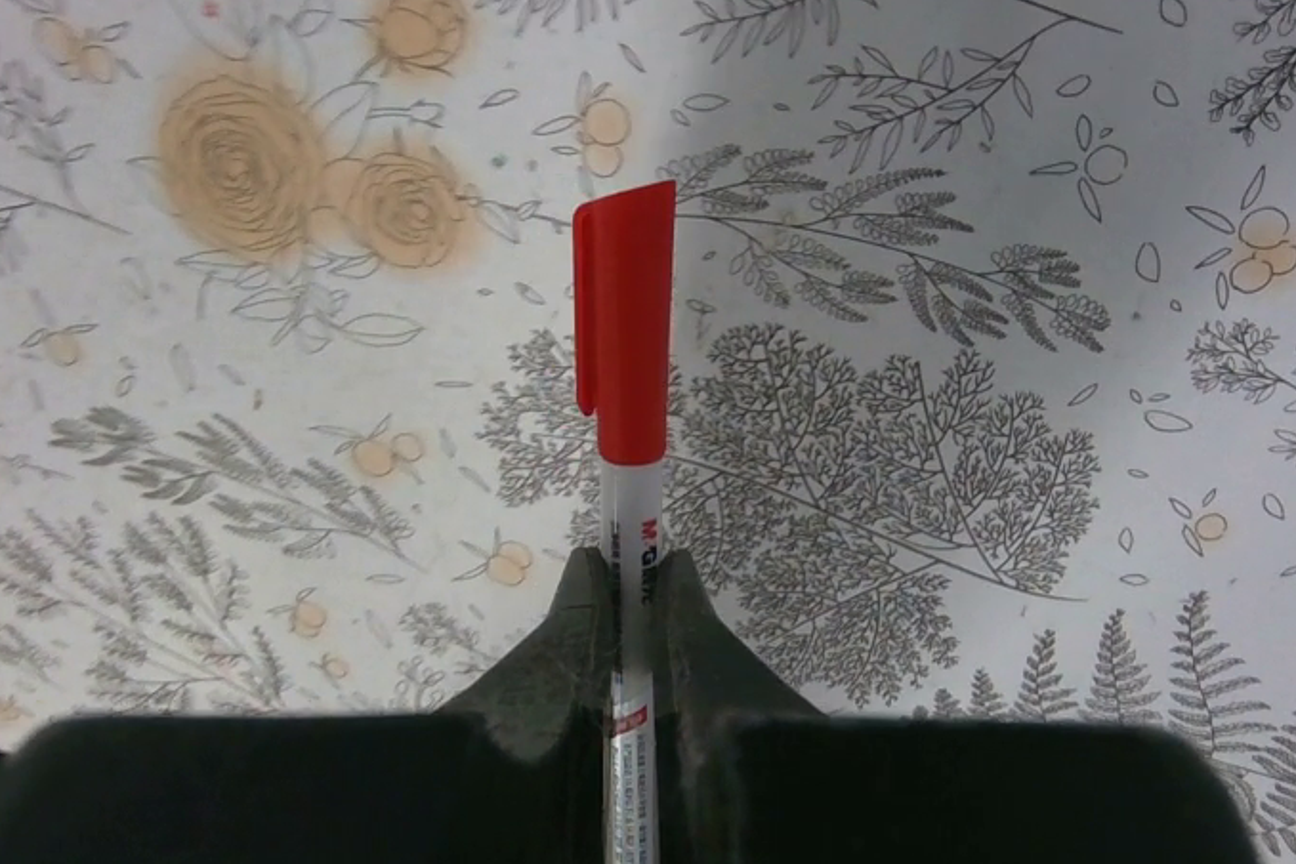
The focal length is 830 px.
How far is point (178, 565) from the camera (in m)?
0.248
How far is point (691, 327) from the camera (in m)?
0.198
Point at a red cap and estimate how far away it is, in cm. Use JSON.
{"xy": [623, 222], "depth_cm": 11.5}
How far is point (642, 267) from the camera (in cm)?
11.7
